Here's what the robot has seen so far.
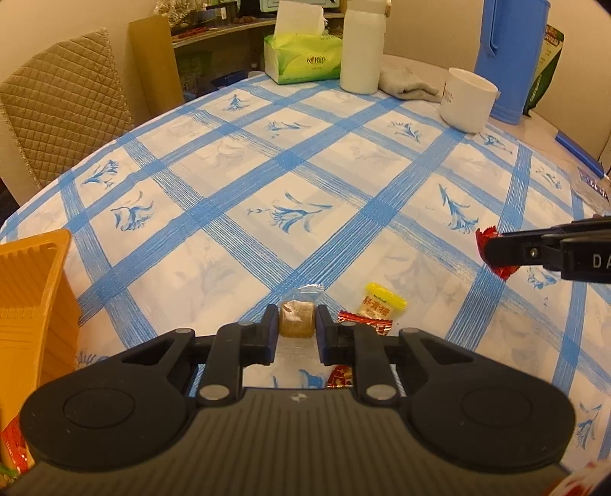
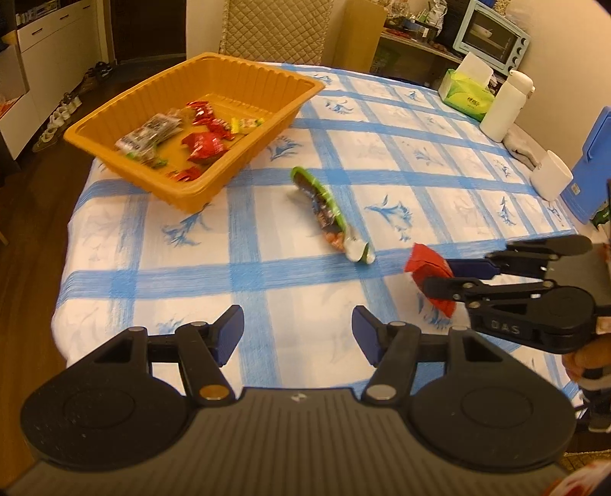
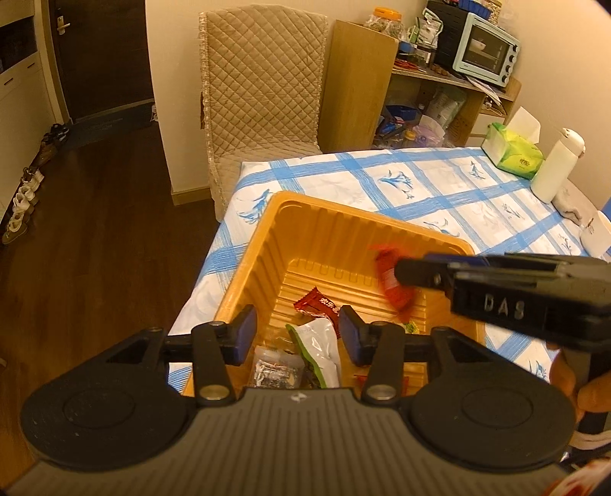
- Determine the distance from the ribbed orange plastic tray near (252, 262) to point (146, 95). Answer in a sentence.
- A straight line from the ribbed orange plastic tray near (252, 262) to point (146, 95) would be 265.0 centimetres long.
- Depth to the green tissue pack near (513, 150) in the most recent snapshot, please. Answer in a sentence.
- The camera is separated from the green tissue pack near (513, 150) in the most recent snapshot by 48.0 centimetres.
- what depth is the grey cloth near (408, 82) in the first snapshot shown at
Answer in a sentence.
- Looking through the camera, the grey cloth near (408, 82) in the first snapshot shown is about 40.7 centimetres away.
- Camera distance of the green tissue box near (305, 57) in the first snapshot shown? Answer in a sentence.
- From the lens, the green tissue box near (305, 57) in the first snapshot shown is about 41.8 centimetres away.
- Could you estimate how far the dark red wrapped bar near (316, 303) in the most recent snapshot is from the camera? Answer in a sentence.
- The dark red wrapped bar near (316, 303) in the most recent snapshot appears at a camera distance of 25.6 centimetres.
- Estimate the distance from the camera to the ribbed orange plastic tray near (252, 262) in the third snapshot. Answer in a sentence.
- Judging by eye, the ribbed orange plastic tray near (252, 262) in the third snapshot is 22.0 centimetres from the camera.
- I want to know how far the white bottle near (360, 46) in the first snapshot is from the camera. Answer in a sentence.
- The white bottle near (360, 46) in the first snapshot is at a depth of 36.4 centimetres.
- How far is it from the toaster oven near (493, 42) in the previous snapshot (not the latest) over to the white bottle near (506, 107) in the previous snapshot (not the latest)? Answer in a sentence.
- Going straight from the toaster oven near (493, 42) in the previous snapshot (not the latest) to the white bottle near (506, 107) in the previous snapshot (not the latest) covers 92.7 centimetres.
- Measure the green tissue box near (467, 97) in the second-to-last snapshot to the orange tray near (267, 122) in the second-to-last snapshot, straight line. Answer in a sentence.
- The Euclidean distance from the green tissue box near (467, 97) in the second-to-last snapshot to the orange tray near (267, 122) in the second-to-last snapshot measures 57.2 centimetres.
